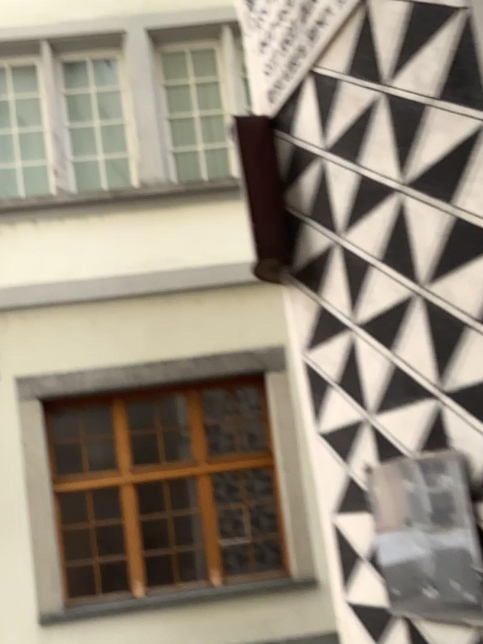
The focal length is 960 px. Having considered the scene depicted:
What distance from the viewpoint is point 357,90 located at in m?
2.64

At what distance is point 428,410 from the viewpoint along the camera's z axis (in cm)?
238

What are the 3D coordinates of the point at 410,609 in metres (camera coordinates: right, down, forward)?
(0.45, 0.77, 2.53)

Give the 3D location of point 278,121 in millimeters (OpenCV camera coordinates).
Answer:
(118, -648, 3165)

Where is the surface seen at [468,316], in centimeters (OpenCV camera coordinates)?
(51, -1, 218)

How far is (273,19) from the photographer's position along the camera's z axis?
123 inches

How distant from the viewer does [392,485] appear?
8.45ft

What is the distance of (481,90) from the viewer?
82.0 inches

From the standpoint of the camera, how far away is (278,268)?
3.13m

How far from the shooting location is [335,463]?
117 inches

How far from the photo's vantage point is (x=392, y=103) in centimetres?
245

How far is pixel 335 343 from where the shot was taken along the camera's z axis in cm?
289
